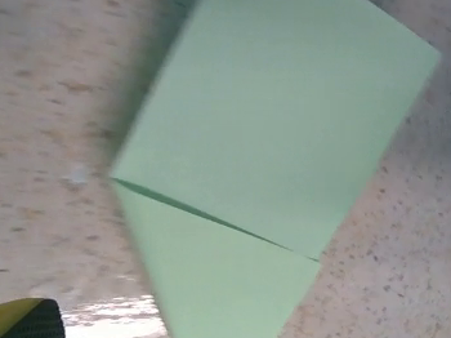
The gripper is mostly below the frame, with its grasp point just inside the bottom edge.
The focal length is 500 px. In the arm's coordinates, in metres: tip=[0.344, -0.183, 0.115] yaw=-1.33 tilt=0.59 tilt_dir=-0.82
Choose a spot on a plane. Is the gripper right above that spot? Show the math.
Plane: pixel (271, 141)
Spot straight below the gripper: (126, 194)
Gap right in the image ≈ 0.050 m
Gap up in the image ≈ 0.015 m
Image right, in the arm's axes = (cos(yaw), sin(yaw)) = (cos(-1.33), sin(-1.33)) = (0.238, -0.971)
Image up, in the arm's axes = (-sin(yaw), cos(yaw)) = (0.971, 0.238)
Move = gap right × image right + gap up × image up = 0.050 × (0.238, -0.971) + 0.015 × (0.971, 0.238) = (0.026, -0.045) m
Goal = tip + move = (0.344, -0.183) + (0.026, -0.045) = (0.370, -0.228) m
Distance to move = √(0.026² + (-0.045)²) = 0.052 m
Lined up (within 0.02 m)? 0.052 ≥ 0.02, so no
